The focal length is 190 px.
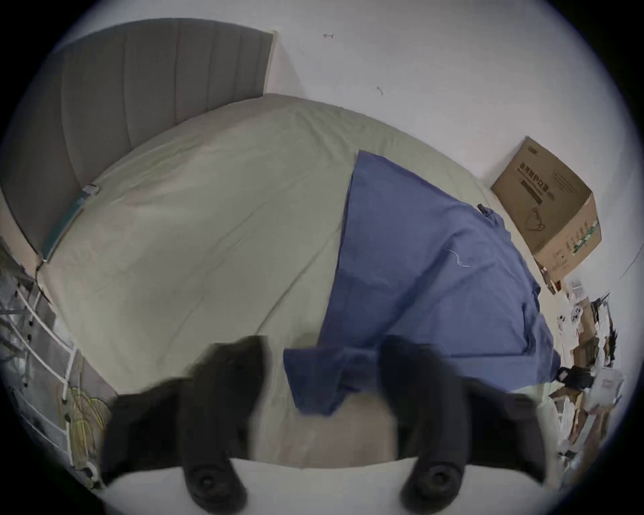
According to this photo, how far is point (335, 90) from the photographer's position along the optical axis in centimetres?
72.4

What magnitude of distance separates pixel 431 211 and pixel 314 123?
1.360 ft

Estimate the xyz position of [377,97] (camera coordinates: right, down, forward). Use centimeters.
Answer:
(27.8, -81.6, 71.7)

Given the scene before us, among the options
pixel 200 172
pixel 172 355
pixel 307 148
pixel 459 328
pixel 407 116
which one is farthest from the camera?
pixel 407 116

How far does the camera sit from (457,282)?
0.233 metres

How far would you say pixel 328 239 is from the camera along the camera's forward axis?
0.713ft

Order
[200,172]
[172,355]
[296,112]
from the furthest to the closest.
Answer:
[296,112] > [200,172] > [172,355]

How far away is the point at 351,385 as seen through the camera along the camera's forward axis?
125 millimetres

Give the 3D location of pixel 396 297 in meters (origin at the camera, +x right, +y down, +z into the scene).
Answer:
(0.079, 0.042, 0.191)

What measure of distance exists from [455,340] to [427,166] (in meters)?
0.567

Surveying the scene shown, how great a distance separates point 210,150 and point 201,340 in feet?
1.068

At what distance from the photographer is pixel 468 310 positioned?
0.686ft

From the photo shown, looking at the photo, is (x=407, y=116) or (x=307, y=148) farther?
(x=407, y=116)

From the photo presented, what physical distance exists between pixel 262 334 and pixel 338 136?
1.661 ft

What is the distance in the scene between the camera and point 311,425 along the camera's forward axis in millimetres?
107

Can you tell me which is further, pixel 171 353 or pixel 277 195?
pixel 277 195

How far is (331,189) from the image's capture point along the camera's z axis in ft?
0.915

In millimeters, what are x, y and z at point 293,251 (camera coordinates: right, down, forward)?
(-30, -7, 195)

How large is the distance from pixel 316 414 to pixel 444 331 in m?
0.164

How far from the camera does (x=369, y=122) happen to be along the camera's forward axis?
69.1cm

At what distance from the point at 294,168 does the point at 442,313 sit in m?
0.304

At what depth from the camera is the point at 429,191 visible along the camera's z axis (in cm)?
39.1

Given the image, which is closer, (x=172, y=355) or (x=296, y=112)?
(x=172, y=355)
